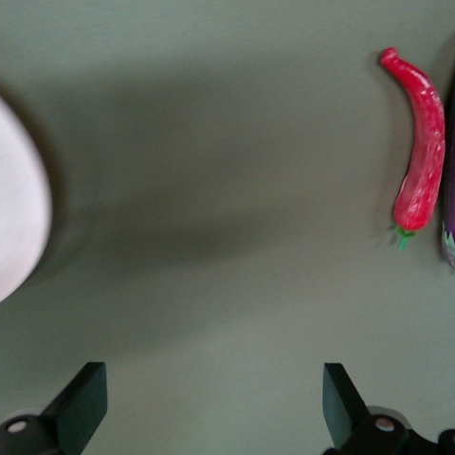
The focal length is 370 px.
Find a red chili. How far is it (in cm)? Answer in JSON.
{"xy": [416, 201], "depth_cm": 32.4}
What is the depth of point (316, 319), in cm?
38.8
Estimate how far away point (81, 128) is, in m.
0.247
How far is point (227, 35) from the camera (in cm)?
24.5
